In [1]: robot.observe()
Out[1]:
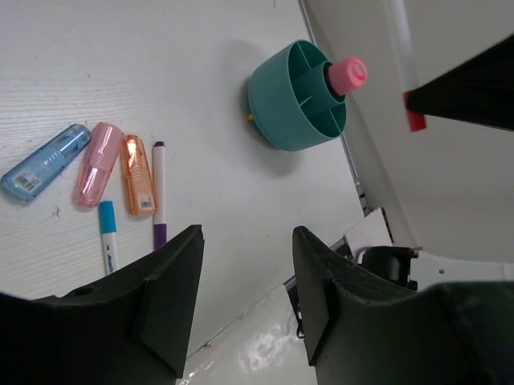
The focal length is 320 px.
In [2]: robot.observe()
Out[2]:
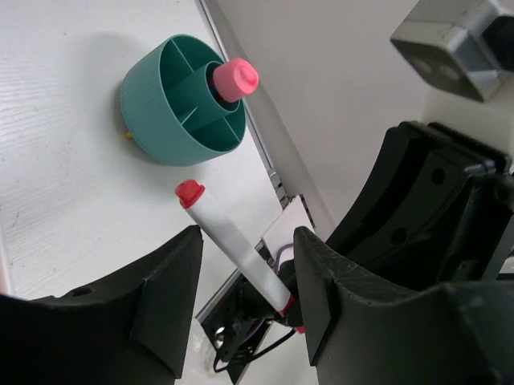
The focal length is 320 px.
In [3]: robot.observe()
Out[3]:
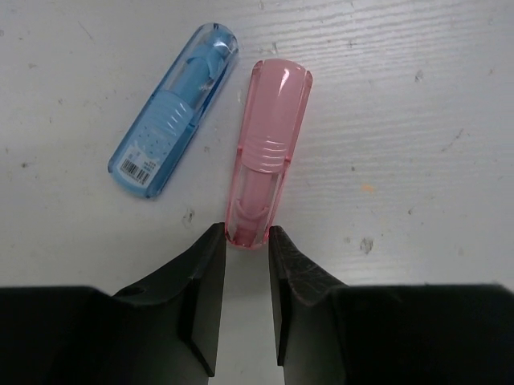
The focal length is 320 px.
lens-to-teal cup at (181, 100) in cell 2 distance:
37 cm
